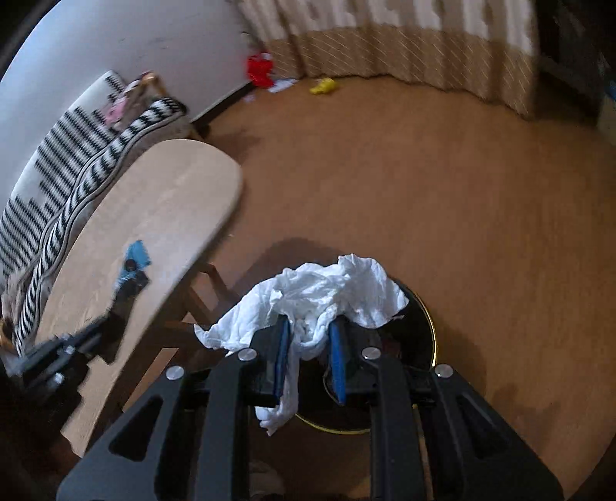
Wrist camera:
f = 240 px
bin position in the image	[425, 331]
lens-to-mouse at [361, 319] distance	not found
